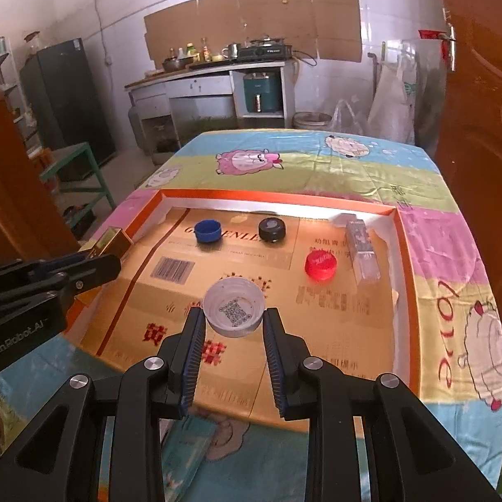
If things can only be pushed leftward in the camera's view, which of the red cap at <321, 263> or the blue cap at <207, 230> should be pushed to widen the gap between them?
=> the blue cap
When pixel columns are numbered from the left, which object has the smaller column index, the red cap at <321, 263> or the blue cap at <207, 230>?
=> the blue cap
